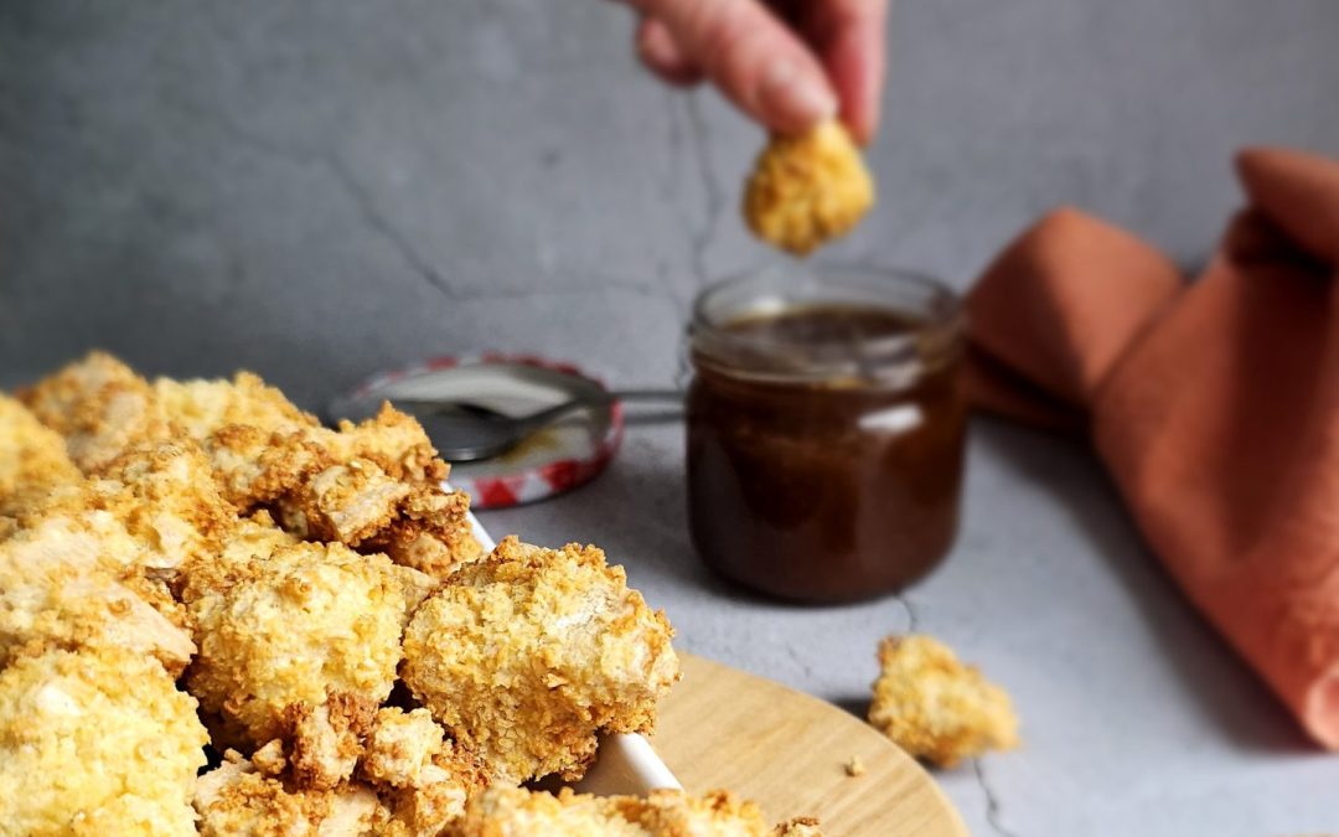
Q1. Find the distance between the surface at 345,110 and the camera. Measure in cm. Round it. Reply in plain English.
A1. It's about 80 centimeters away.

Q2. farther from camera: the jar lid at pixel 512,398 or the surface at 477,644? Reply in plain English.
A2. The jar lid at pixel 512,398 is deeper.

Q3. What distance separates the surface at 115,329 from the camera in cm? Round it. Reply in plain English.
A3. Roughly 67 centimeters.

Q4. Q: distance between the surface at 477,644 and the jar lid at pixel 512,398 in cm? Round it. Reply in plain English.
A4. Straight line: 9 centimeters.

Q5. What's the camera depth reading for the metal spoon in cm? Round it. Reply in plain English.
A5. It's 56 centimeters away.

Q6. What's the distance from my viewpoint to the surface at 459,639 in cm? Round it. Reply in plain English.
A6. It's 49 centimeters away.

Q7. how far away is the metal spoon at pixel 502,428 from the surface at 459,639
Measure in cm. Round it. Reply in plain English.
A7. The distance is about 8 centimeters.

